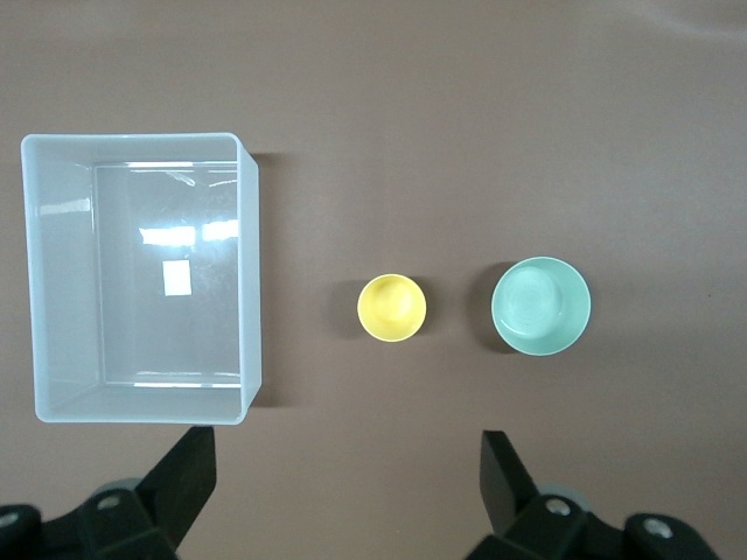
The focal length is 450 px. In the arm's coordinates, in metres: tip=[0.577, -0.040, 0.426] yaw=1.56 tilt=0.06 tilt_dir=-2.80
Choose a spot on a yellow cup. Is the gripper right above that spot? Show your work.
Yellow cup: pixel (391, 308)
Where the gripper would land: (376, 328)
Offset right in the image ≈ 0.019 m
Offset up in the image ≈ 0.019 m
Image right, in the arm's axes = (cos(yaw), sin(yaw)) = (cos(1.56), sin(1.56)) = (0.011, 1.000)
Image up, in the arm's axes = (-sin(yaw), cos(yaw)) = (-1.000, 0.011)
Move = offset right × image right + offset up × image up = 0.019 × (0.011, 1.000) + 0.019 × (-1.000, 0.011) = (-0.019, 0.019) m
Goal = tip + move = (0.577, -0.040) + (-0.019, 0.019) = (0.558, -0.021) m
Length of the move = √((-0.019)² + 0.019²) = 0.027 m
Lined up (within 0.02 m)? 0.027 ≥ 0.02, so no
